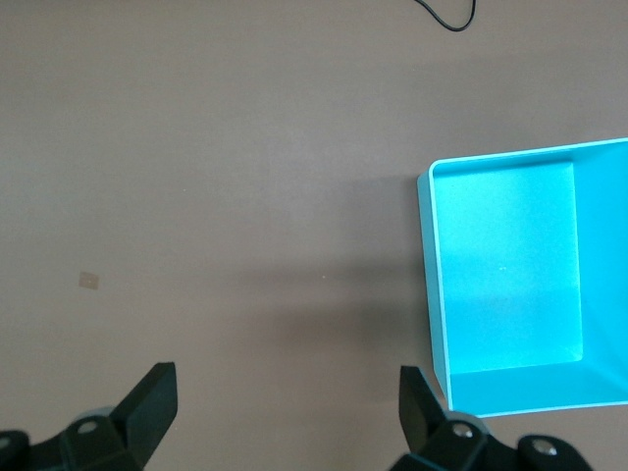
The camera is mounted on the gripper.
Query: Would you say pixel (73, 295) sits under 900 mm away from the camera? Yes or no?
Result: Yes.
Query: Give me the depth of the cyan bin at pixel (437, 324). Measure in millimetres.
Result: 493 mm.
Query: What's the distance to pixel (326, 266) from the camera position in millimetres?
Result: 553 mm.
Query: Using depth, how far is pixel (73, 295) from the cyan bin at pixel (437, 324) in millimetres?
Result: 529 mm.
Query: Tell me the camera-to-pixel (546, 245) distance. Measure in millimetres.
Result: 539 mm.
